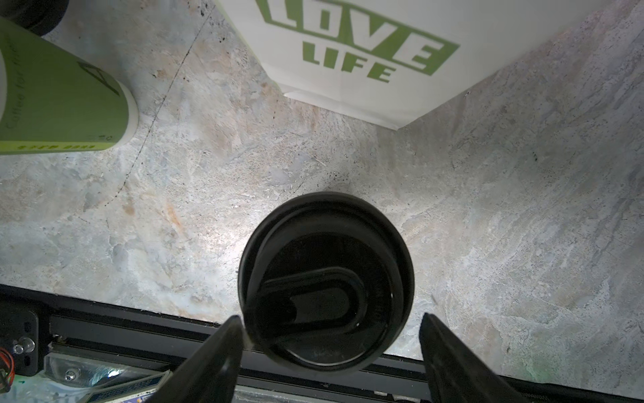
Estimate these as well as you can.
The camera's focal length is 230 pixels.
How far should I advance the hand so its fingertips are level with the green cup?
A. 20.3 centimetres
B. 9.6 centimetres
B. 9.6 centimetres
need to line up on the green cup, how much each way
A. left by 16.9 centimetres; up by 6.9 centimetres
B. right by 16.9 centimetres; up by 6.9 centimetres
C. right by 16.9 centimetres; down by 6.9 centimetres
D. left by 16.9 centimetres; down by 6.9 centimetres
A. left by 16.9 centimetres; up by 6.9 centimetres
